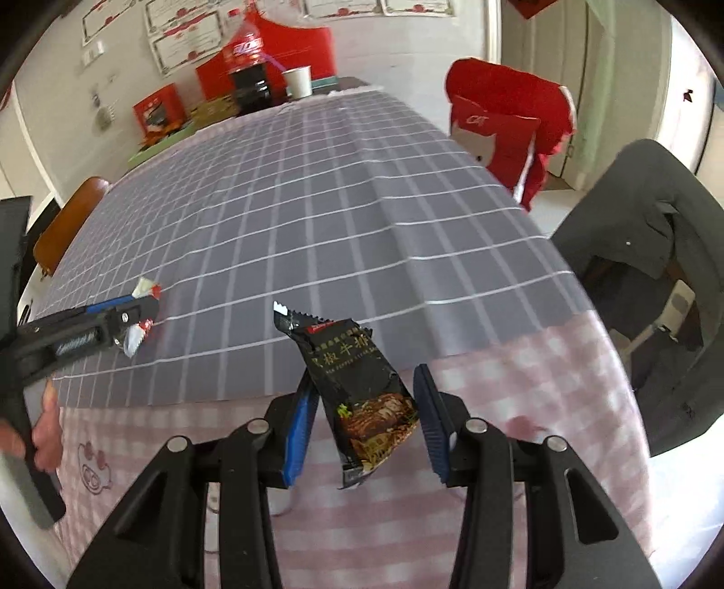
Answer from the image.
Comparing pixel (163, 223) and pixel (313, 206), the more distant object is pixel (163, 223).
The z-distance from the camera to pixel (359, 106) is 43.5 centimeters.
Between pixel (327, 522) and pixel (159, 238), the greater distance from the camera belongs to pixel (159, 238).
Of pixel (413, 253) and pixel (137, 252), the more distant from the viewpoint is pixel (137, 252).
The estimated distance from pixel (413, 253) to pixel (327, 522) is 17.9 centimeters.
